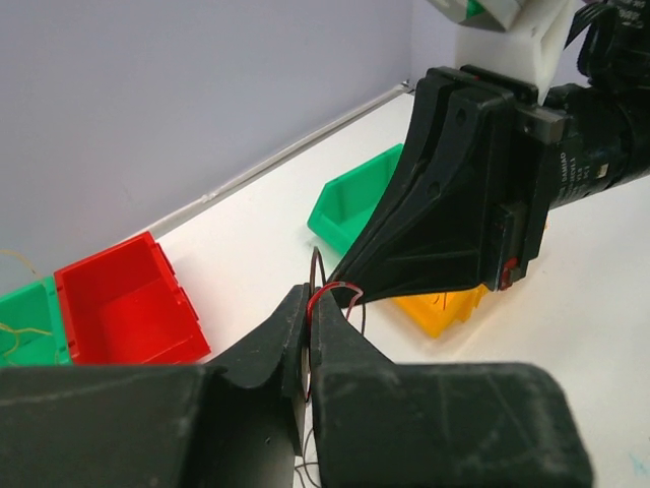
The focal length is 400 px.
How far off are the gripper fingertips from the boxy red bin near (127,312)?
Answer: About 44.8 centimeters
